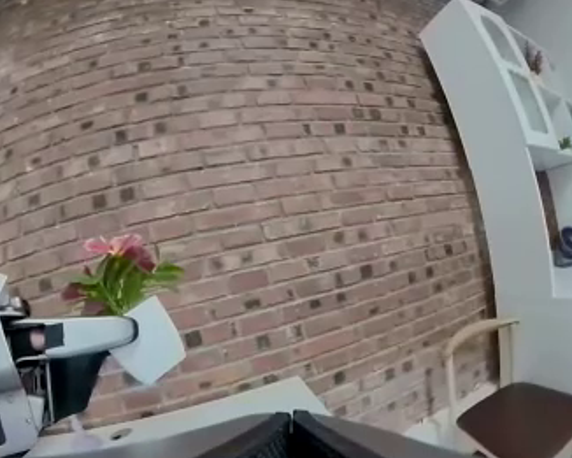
estimated depth of the point at (518, 257) = 0.76 m
dist the point at (199, 260) to the point at (325, 51) = 0.88 m
the point at (529, 153) to the point at (306, 111) dist = 0.76 m
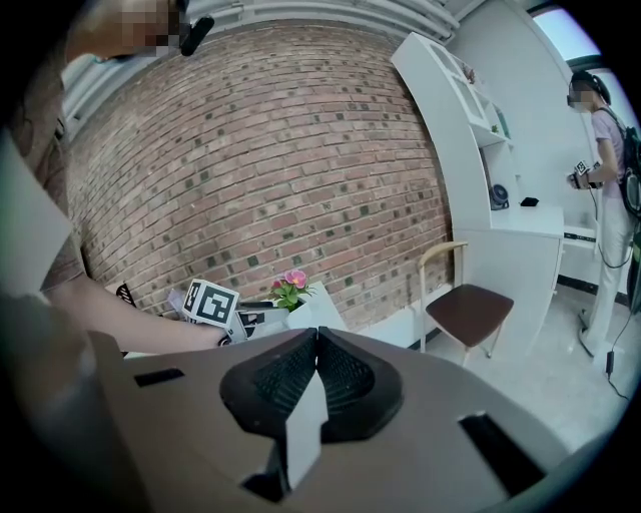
estimated depth of the point at (439, 314) = 0.61 m
dist the point at (439, 314) to the point at (227, 216) = 1.07 m
the point at (259, 158) to the point at (347, 315) dist = 0.84 m
